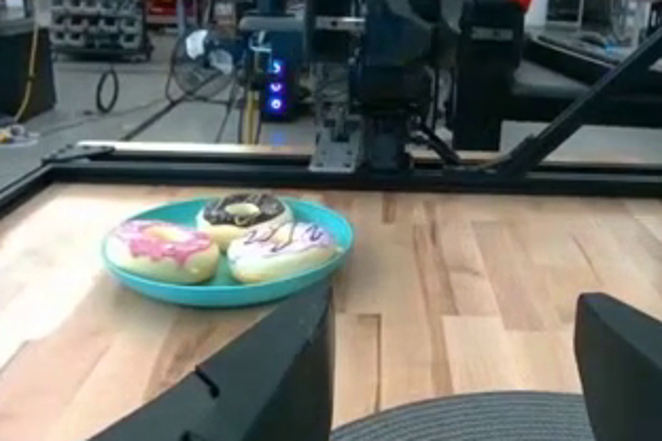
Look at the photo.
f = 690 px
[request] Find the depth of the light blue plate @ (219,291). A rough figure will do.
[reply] 43 centimeters
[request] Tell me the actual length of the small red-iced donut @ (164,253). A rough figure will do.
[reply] 8 centimeters
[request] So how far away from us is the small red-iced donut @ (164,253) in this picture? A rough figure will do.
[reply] 45 centimeters
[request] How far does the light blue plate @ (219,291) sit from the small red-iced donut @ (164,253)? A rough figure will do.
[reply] 5 centimeters
